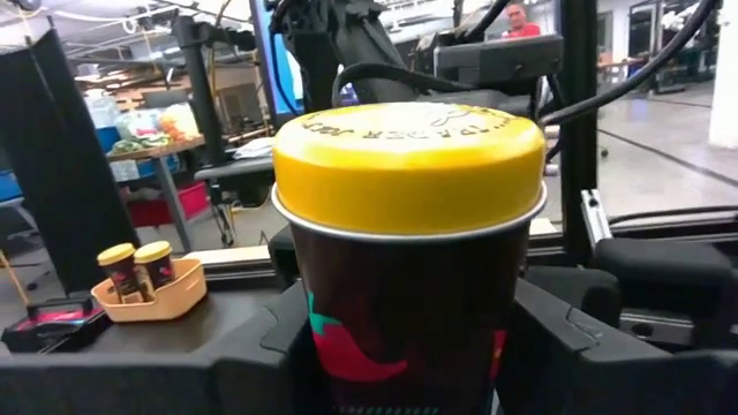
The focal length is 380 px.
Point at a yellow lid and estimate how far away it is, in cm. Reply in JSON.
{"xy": [400, 168], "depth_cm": 5.2}
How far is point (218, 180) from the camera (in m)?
1.01
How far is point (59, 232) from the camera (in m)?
2.67
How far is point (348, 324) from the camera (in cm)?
6.7
